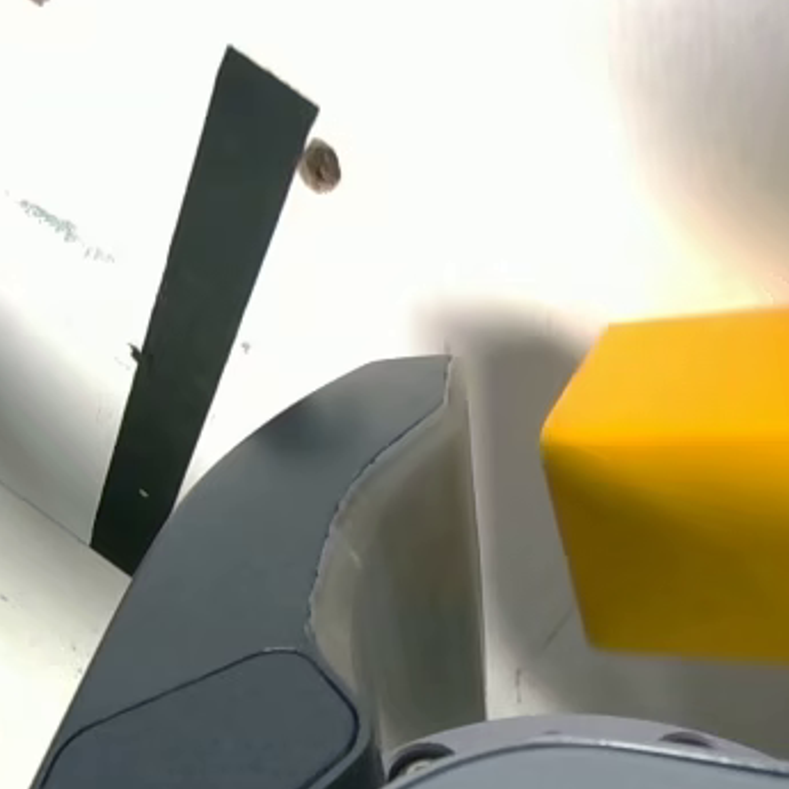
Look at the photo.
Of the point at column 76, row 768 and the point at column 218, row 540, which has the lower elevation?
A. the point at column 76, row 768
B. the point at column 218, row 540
B.

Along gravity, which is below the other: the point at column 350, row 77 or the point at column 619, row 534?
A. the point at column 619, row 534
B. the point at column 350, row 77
B.

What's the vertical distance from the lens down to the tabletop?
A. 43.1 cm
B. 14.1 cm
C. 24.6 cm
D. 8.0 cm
B.

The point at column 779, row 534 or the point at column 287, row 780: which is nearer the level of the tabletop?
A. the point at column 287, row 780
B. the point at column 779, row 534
B.

